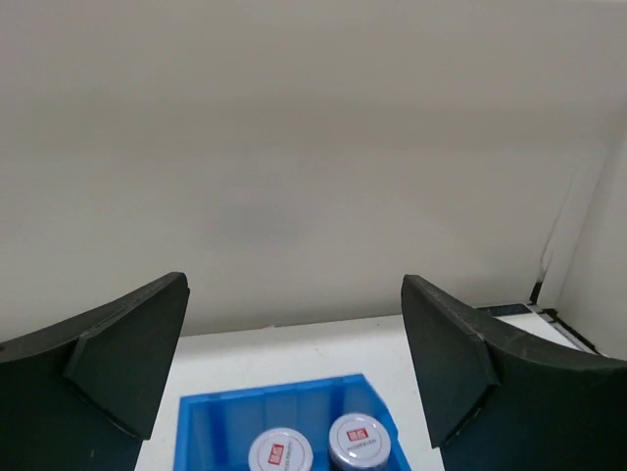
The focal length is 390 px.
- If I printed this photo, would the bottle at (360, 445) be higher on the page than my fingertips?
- No
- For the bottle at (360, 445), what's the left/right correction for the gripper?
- Right by 5.8 centimetres
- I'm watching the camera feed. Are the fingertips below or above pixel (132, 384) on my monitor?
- Above
